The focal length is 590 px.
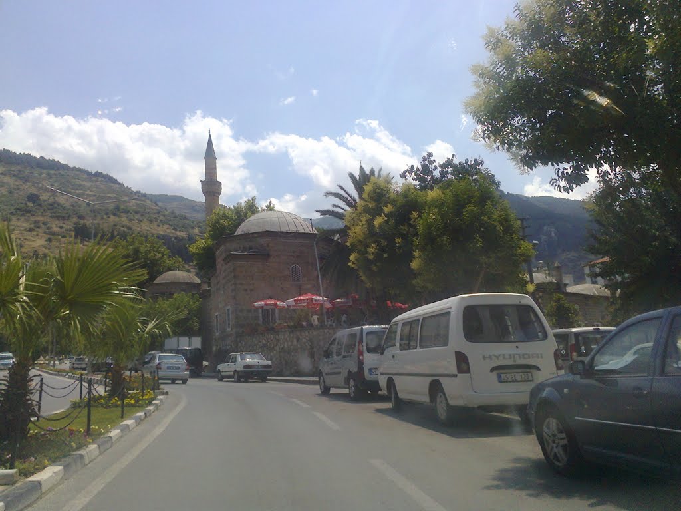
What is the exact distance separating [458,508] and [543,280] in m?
53.6

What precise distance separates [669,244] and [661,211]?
36.6 inches

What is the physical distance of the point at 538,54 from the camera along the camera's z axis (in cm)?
825

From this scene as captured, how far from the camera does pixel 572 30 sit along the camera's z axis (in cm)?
834

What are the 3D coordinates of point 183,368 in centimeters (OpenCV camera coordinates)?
(-806, 584, 3045)

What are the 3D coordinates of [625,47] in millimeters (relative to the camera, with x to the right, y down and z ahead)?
(3673, -2679, 7625)

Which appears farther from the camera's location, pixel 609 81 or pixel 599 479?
pixel 609 81

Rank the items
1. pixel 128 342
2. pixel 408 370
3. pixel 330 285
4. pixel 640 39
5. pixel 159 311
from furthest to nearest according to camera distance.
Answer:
pixel 330 285 > pixel 159 311 > pixel 128 342 > pixel 408 370 > pixel 640 39

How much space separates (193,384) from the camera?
2889cm

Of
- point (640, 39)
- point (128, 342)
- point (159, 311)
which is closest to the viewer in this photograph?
point (640, 39)

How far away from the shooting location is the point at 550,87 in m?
8.27

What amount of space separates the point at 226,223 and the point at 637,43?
54.6 m

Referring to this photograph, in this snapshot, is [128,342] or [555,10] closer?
[555,10]

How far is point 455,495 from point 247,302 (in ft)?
125

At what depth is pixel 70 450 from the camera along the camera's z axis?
8023 mm

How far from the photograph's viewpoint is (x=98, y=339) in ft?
30.9

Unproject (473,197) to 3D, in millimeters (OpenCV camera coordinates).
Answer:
(4219, -1851, 18812)

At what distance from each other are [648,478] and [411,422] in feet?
18.5

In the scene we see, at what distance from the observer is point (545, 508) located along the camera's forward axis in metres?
5.23

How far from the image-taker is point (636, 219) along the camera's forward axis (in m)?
16.5

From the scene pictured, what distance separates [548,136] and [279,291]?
37166 millimetres

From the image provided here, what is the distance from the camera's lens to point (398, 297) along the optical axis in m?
32.6
